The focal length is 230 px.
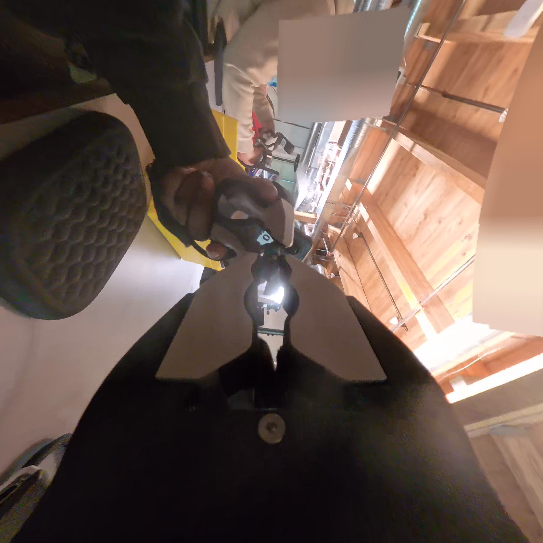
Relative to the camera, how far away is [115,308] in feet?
0.962

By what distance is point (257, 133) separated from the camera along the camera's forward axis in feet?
3.344

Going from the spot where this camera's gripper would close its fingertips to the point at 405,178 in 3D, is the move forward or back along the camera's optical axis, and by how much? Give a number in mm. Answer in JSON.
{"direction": "forward", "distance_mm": 3767}

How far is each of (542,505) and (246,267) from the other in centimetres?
290.3

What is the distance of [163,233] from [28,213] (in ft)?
0.919

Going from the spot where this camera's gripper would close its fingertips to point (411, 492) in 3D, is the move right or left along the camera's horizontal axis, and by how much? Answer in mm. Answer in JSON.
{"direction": "right", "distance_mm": 26}

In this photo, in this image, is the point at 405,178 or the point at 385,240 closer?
the point at 385,240

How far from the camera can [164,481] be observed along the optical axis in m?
0.042

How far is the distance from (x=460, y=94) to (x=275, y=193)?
4525mm

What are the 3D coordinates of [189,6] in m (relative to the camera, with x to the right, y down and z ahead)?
(-0.216, -0.695, 0.597)

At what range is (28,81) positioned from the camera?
0.148 m

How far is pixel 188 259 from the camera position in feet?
1.788

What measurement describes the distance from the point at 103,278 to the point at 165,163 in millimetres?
124

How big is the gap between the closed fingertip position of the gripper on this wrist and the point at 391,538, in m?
0.121

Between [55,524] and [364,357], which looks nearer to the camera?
[55,524]

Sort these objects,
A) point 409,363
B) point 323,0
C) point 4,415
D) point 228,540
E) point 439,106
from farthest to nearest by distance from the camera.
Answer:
point 439,106 > point 323,0 > point 4,415 > point 409,363 > point 228,540

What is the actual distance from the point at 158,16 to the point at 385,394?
0.242 m

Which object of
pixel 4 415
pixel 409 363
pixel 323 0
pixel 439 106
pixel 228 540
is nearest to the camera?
pixel 228 540

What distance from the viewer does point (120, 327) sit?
31.2cm

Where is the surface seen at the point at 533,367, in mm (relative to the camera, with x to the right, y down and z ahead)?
(1277, 466, 1110)

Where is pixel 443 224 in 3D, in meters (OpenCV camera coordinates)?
(2.291, -0.618, 3.028)

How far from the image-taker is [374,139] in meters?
4.791

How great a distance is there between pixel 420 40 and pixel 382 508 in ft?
19.284

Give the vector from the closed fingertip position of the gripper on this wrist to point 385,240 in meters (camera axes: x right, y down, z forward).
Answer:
(1.837, -0.489, 3.513)

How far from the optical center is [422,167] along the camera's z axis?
3.570 metres

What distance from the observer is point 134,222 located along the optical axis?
0.262 metres

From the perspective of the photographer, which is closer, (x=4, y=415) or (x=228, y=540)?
(x=228, y=540)
